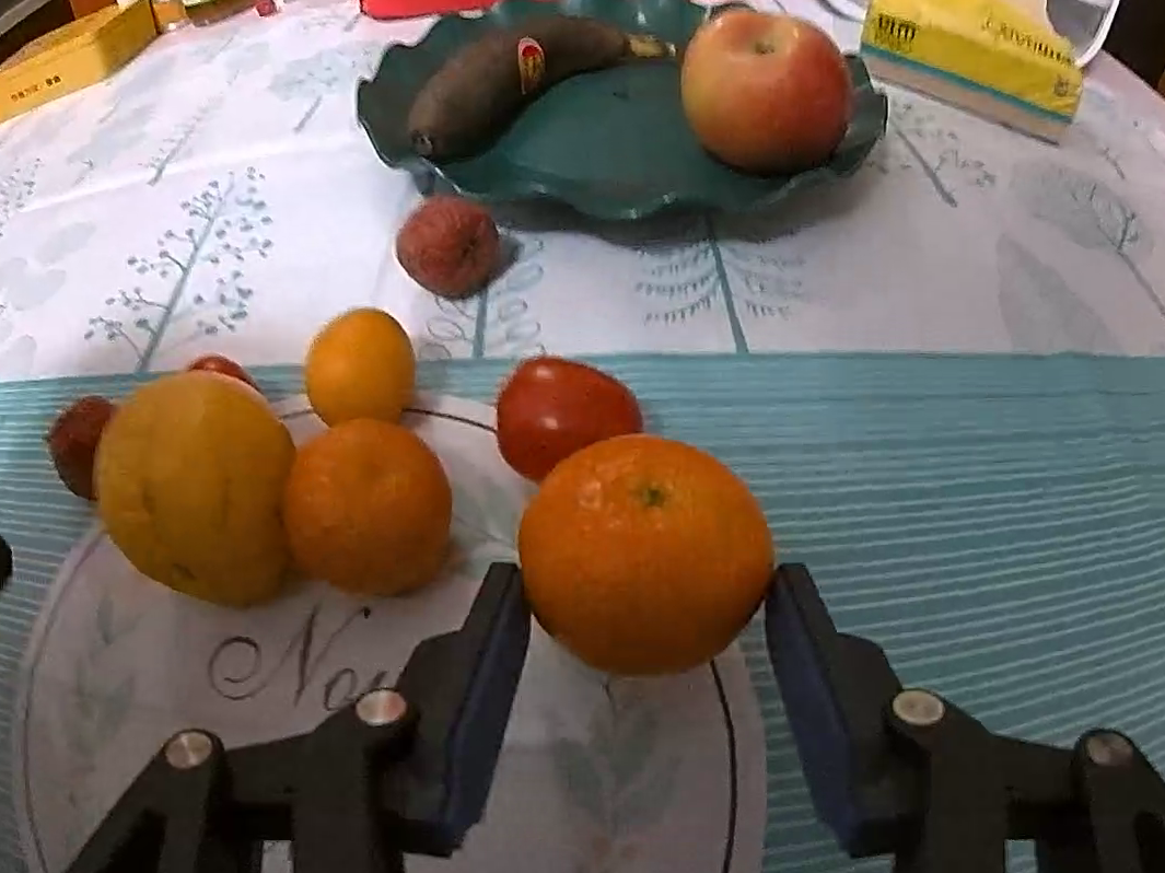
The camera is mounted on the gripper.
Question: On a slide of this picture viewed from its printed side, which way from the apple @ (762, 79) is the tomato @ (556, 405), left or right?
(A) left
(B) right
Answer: A

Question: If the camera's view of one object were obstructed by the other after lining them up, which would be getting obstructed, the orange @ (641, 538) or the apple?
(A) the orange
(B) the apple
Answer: B

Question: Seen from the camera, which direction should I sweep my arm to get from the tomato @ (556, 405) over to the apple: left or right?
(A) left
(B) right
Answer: B

